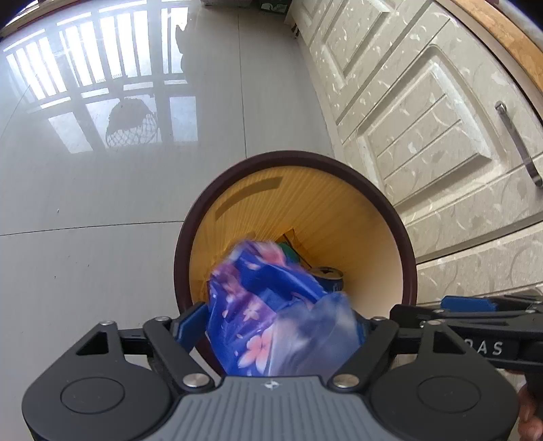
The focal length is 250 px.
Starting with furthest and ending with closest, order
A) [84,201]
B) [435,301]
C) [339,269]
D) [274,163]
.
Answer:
[84,201] > [339,269] > [435,301] > [274,163]

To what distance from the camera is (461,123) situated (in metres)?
0.23

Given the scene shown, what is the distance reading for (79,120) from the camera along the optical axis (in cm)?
45.9

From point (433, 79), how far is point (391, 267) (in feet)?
0.93

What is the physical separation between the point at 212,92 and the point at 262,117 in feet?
0.52

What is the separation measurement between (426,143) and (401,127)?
0.06 m

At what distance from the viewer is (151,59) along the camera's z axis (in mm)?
559

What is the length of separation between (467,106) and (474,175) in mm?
91

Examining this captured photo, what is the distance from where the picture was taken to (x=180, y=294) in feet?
0.63

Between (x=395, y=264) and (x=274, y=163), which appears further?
(x=395, y=264)

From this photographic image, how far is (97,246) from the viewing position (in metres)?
0.41

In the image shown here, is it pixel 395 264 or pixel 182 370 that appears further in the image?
pixel 395 264

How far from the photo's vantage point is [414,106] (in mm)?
299

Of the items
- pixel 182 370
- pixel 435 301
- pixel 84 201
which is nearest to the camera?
pixel 182 370

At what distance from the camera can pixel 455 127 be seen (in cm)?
23.6

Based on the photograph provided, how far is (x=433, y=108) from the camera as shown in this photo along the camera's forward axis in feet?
0.86

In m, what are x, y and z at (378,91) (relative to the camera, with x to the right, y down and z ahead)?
(0.198, -0.289, 0.373)

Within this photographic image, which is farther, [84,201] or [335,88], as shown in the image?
[335,88]

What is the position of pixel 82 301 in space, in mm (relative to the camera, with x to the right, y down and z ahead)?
(-363, 104, 379)

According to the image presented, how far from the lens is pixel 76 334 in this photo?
358mm

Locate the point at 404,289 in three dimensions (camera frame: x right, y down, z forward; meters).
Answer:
(0.149, 0.047, 0.253)

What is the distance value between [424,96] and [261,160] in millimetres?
277

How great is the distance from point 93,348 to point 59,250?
0.48 m
